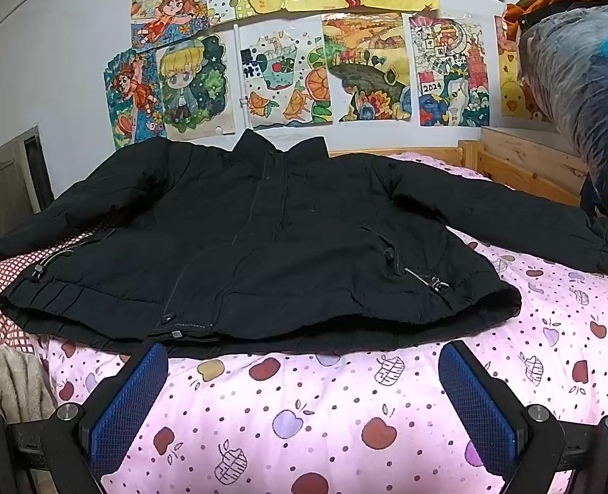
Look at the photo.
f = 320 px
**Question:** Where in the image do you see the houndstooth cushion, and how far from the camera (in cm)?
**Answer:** This photo doesn't show any houndstooth cushion.

**Question:** What depth would a depth sensor at the camera report for the pink apple-print quilt seen at <350, 420>?
**Answer:** Approximately 16.4 centimetres.

**Question:** Pixel <337, 83> to pixel <447, 180>, how far?
**Answer:** Roughly 61.2 centimetres.

**Question:** Checking: how far is pixel <389, 25> from my camera right now?
**Answer:** Somewhere near 80.4 centimetres.

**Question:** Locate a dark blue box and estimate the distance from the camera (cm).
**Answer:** I'd need a view that shows the dark blue box, and this one doesn't.

